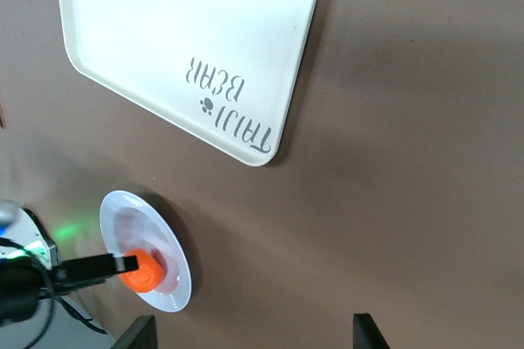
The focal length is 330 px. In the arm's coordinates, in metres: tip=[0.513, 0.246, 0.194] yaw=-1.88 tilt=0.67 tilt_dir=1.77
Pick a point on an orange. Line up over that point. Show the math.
Orange: at (142, 271)
Where the gripper would land: (382, 189)
Offset right in the image ≈ -0.352 m
Offset up in the image ≈ -0.207 m
Image right, in the arm's axes = (cos(yaw), sin(yaw)) = (cos(-1.88), sin(-1.88)) = (-0.304, -0.953)
Image up, in the arm's axes = (-sin(yaw), cos(yaw)) = (0.953, -0.304)
Move = offset right × image right + offset up × image up = -0.352 × (-0.304, -0.953) + (-0.207) × (0.953, -0.304) = (-0.090, 0.398) m
New position = tip + move = (0.513, 0.246) + (-0.090, 0.398) = (0.423, 0.644) m
Length of the move = √((-0.090)² + 0.398²) = 0.408 m
Lined up already (within 0.02 m)? 0.408 ≥ 0.02, so no
